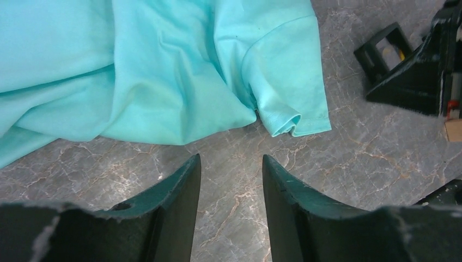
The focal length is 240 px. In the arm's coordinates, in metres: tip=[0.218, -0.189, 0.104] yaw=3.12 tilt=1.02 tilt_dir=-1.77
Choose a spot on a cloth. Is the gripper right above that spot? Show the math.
Cloth: at (146, 71)
Going straight down, the gripper lands at: (206, 160)
Offset right in the image ≈ -0.058 m
Offset up in the image ≈ 0.076 m
Image right, in the arm's axes = (cos(yaw), sin(yaw)) = (cos(3.12), sin(3.12)) = (-1.000, 0.022)
Image up, in the arm's axes = (-sin(yaw), cos(yaw)) = (-0.022, -1.000)
Move = offset right × image right + offset up × image up = -0.058 × (-1.000, 0.022) + 0.076 × (-0.022, -1.000) = (0.056, -0.077) m
Target = tip + move = (0.218, -0.189) + (0.056, -0.077) = (0.274, -0.266) m
Distance to move = √(0.056² + (-0.077)²) = 0.095 m
Lined up (within 0.02 m)? 0.095 ≥ 0.02, so no
